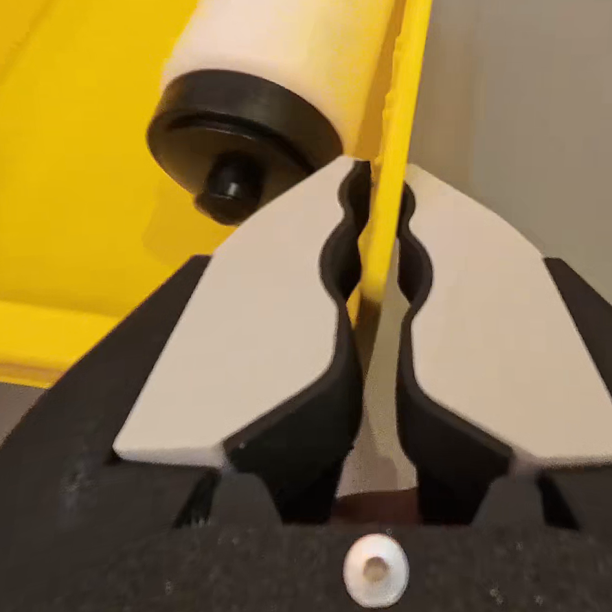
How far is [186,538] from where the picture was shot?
59 millimetres

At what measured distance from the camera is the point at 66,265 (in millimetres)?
222

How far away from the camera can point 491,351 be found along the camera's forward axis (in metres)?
0.075

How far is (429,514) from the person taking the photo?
18.1 centimetres

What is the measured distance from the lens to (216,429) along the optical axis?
0.235 feet

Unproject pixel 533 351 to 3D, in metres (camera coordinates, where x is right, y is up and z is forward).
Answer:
(0.034, -0.006, 0.075)

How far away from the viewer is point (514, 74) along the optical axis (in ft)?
0.795

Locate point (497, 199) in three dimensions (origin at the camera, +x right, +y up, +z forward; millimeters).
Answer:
(87, 49, 218)

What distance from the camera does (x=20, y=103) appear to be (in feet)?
0.815

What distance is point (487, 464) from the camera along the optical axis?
0.068 m

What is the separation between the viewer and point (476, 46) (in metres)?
0.251

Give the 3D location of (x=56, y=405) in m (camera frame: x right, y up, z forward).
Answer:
(-0.031, -0.011, 0.077)
